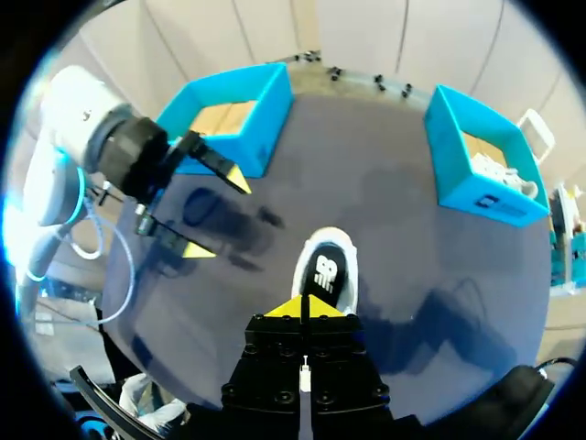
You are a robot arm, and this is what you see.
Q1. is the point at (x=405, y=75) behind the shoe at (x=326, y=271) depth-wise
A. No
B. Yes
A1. B. Yes

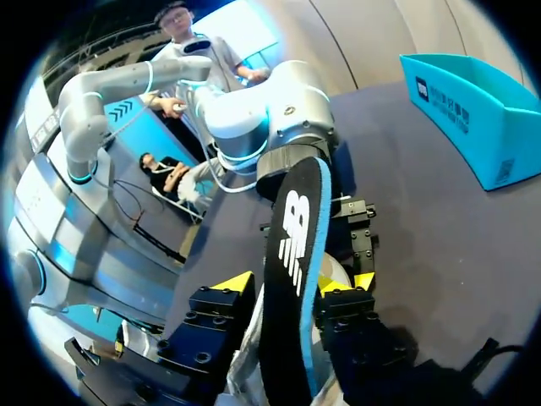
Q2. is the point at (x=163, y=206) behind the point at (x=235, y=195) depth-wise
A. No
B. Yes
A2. B. Yes

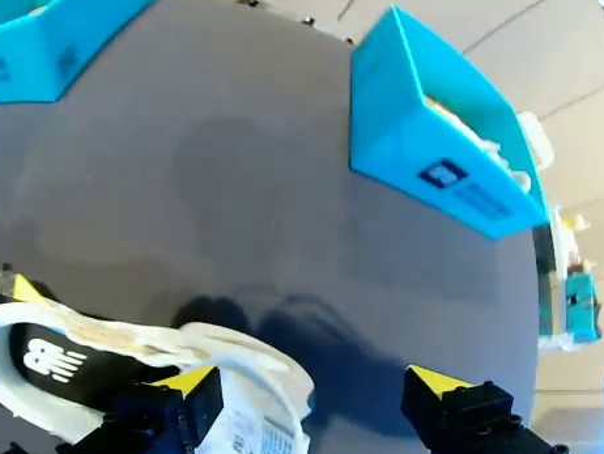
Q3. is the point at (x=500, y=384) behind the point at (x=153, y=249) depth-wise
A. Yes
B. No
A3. A. Yes

